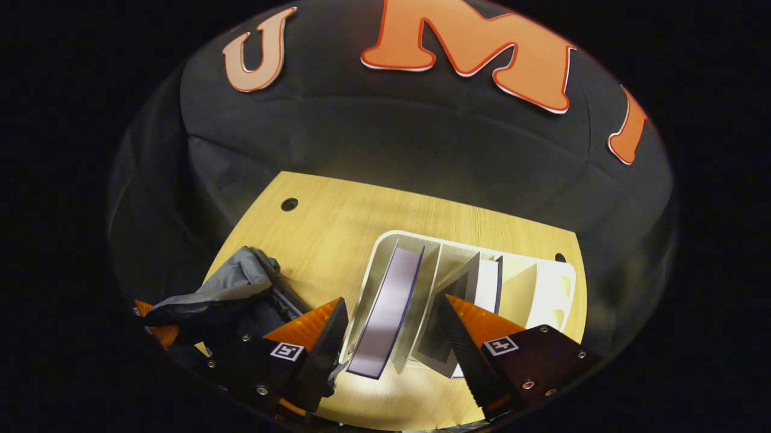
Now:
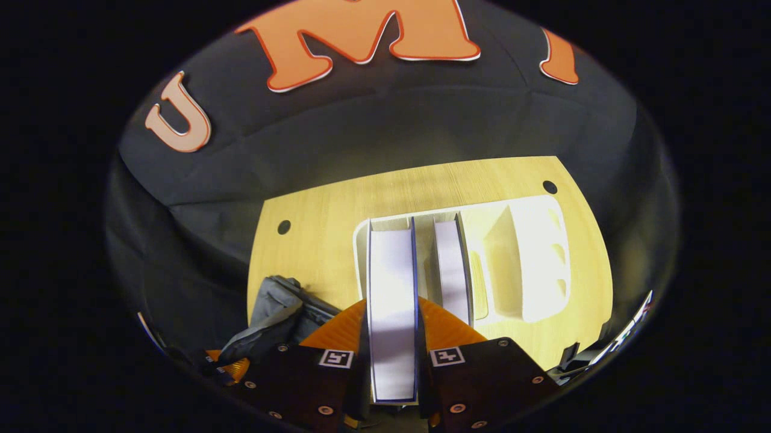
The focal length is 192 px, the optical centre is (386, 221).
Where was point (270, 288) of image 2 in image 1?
[244, 259]
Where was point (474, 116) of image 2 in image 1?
[528, 169]
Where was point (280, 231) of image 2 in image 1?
[284, 207]
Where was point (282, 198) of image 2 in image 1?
[300, 176]
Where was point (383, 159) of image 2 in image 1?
[422, 177]
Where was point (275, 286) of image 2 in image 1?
[250, 258]
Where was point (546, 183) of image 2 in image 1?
[558, 255]
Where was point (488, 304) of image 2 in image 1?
hidden
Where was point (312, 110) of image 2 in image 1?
[385, 100]
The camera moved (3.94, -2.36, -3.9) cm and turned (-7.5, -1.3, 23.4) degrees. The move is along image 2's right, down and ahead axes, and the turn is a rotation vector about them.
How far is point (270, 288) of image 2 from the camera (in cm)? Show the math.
Same point in image 1: (244, 259)
Lens distortion: too large to triangulate
Depth by eye: about 41.7 cm
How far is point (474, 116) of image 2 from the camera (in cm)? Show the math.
Same point in image 1: (528, 169)
Lens distortion: too large to triangulate
Depth by eye: about 32.5 cm
